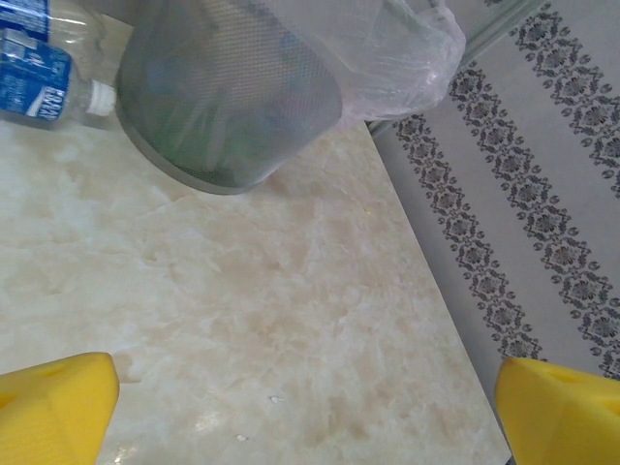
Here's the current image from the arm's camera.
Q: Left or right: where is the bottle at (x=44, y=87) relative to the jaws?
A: Left.
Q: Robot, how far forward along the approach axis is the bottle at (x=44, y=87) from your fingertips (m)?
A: 0.261 metres.
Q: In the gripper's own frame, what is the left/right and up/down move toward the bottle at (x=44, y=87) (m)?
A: 0.216 metres left, then 0.045 metres up.
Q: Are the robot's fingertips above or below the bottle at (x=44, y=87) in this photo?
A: Below.
